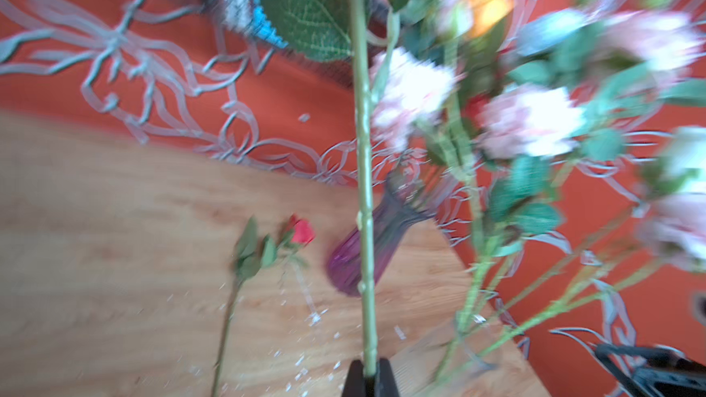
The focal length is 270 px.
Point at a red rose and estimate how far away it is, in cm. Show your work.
Pixel: (300, 226)
Edge pixels: (287, 225), (313, 238)
Apparent span = √((313 − 287)² + (238 − 225)²) = 29 px
Real span ≈ 5.4 cm
Depth = focal length × real span ÷ apparent span = 270 × 5.4 ÷ 29 = 50.3 cm
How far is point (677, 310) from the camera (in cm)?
55.4
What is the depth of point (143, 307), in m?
0.334
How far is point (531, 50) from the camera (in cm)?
28.3
